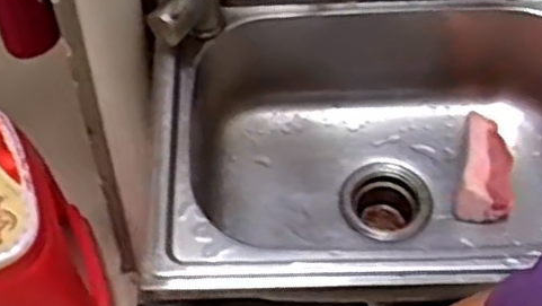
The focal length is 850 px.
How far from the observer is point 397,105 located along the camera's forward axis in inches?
43.11

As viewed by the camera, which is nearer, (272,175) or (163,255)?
(163,255)

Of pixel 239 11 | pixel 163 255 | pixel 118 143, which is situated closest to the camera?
pixel 163 255

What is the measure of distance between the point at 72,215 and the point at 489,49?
0.78m

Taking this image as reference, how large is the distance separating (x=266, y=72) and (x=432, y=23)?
0.21 meters

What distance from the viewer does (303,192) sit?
1058 millimetres

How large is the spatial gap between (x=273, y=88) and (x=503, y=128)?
28.9cm

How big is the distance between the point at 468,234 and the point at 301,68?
11.03 inches

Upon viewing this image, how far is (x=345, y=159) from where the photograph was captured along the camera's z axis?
1087mm

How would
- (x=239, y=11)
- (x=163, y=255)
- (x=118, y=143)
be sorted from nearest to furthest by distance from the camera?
(x=163, y=255) < (x=239, y=11) < (x=118, y=143)

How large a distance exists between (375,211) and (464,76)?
203mm

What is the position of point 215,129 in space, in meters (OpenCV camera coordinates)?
(-0.069, -0.030, 1.062)

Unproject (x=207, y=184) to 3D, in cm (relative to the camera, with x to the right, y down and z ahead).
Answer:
(-7.6, 3.8, 102.4)

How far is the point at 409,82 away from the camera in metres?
1.08

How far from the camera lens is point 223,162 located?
106.8 centimetres

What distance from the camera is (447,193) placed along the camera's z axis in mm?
1031

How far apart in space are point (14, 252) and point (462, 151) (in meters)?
0.59

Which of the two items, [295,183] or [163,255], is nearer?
[163,255]

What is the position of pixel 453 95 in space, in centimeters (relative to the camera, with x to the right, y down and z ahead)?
(22.9, -7.3, 108.2)

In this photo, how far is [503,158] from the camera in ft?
3.32

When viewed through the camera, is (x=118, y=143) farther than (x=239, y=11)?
Yes

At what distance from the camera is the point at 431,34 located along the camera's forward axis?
1.02 metres

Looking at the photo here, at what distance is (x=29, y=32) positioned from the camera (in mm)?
1076
